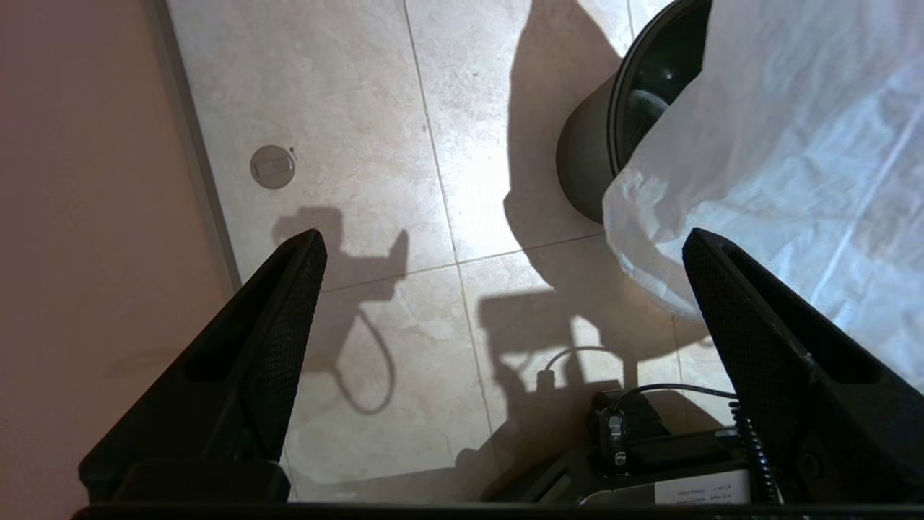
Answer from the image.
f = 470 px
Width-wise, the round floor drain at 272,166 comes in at 6.1 cm.
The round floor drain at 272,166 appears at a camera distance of 64.6 cm.
